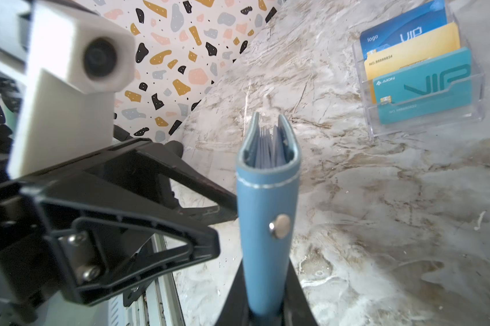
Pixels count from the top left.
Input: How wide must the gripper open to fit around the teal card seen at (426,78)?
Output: Approx. 5.6 cm
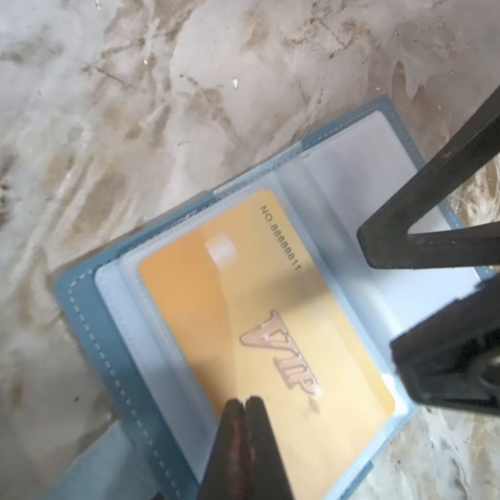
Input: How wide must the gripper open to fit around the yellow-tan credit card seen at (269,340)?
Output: Approx. 5.4 cm
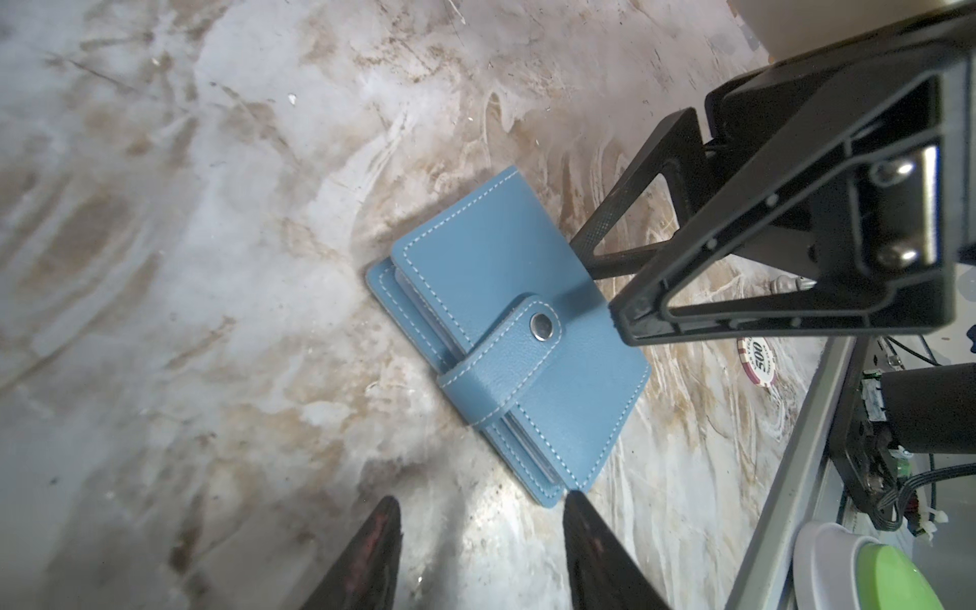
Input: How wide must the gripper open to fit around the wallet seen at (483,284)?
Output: Approx. 10.3 cm
